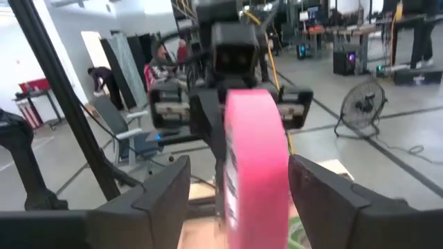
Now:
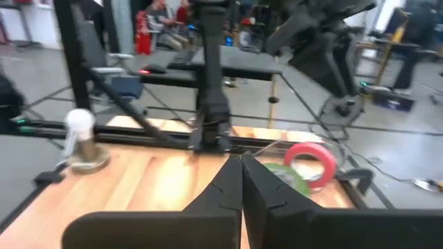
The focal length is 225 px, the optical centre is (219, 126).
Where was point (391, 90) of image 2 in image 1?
[410, 66]
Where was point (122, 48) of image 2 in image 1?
[137, 101]
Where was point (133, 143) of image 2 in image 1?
hidden
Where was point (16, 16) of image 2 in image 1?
[46, 100]
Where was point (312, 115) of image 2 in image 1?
[334, 117]
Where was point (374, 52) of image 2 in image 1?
[379, 33]
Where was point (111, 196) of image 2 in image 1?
out of view
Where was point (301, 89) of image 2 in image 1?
[315, 92]
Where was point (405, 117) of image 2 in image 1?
[436, 90]
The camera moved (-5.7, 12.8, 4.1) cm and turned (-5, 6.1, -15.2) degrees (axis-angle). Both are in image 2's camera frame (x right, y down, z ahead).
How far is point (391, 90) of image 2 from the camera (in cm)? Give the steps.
In image 1: (410, 66)
Lens distortion: small
With the camera's turn undone = (410, 66) rotated by (5, -6.1, 15.2) degrees = (386, 97)
Disparity in y = 97 - 90 = 7 px, too small to triangulate
Depth ~ 404.0 cm
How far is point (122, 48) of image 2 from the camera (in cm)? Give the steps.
In image 1: (137, 101)
Lens distortion: small
With the camera's turn undone = (137, 101) rotated by (5, -6.1, 15.2) degrees = (120, 54)
Disparity in y = 54 - 48 = 6 px, too small to triangulate
Depth ~ 448.9 cm
